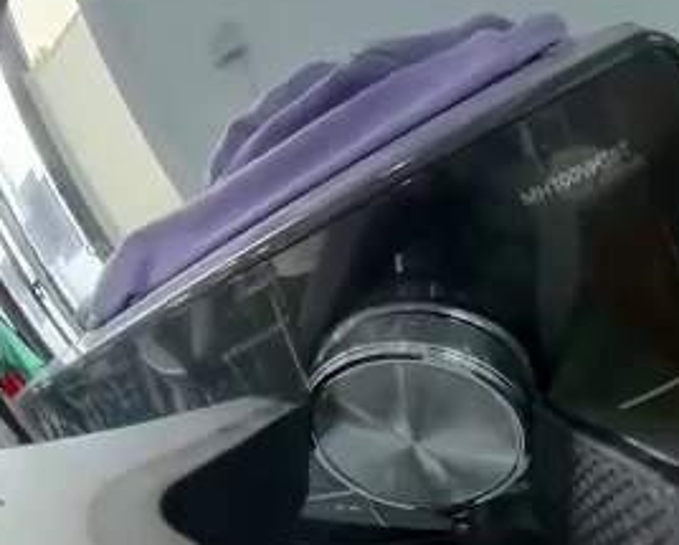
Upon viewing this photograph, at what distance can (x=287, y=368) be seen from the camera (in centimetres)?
11.7

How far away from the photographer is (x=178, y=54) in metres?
0.876

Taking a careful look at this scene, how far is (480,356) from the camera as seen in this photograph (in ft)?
0.270

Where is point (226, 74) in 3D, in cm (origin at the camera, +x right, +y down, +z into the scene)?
(-29.2, -46.9, 86.1)

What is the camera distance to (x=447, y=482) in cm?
9.7

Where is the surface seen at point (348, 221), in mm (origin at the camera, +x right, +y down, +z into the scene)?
(2, -13, 97)

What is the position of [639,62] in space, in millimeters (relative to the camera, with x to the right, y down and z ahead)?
(68, -47, 61)

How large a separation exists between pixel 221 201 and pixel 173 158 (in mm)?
899

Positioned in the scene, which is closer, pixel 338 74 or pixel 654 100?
pixel 654 100

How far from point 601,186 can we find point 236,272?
0.332 feet

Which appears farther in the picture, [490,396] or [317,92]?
[317,92]

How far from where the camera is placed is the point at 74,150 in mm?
1591

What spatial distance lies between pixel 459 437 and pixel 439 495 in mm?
25

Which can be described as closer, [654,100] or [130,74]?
[654,100]

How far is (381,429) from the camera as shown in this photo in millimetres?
95

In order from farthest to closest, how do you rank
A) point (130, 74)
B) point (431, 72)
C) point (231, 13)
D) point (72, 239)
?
point (72, 239) > point (130, 74) > point (231, 13) > point (431, 72)

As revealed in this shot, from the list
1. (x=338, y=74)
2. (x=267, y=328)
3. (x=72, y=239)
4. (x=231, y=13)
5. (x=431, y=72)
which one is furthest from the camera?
(x=72, y=239)

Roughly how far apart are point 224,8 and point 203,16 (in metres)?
0.063

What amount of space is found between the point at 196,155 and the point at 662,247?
1.092 m

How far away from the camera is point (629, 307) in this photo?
9.1 cm

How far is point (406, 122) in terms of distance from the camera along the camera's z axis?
0.183m

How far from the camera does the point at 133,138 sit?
4.671ft

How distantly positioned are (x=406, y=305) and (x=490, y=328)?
2.1cm
